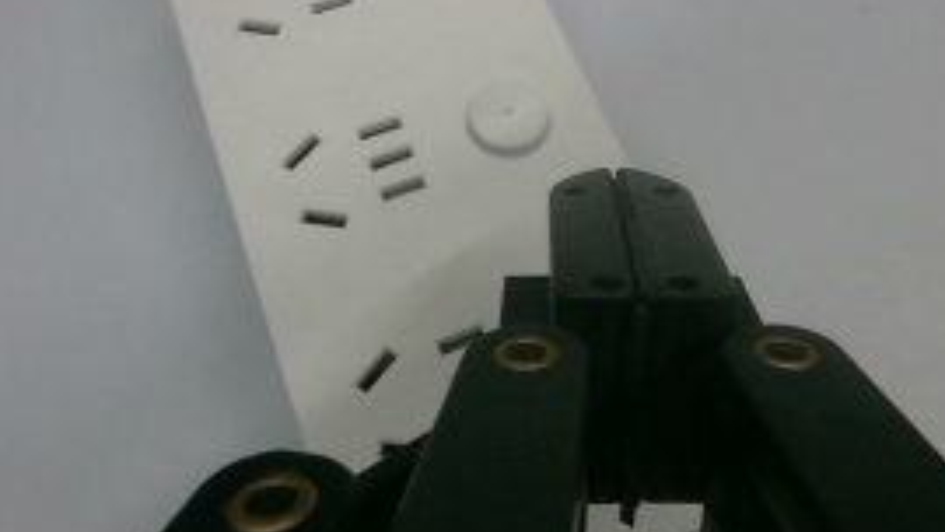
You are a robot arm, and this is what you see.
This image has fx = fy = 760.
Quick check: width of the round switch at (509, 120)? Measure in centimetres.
Probably around 1.4 centimetres.
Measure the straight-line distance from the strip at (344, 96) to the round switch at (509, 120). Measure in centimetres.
Looks like 3.1 centimetres.
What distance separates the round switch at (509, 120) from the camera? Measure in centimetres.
That's 13.9 centimetres.
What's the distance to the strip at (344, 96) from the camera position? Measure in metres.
It's roughly 0.141 metres from the lens.
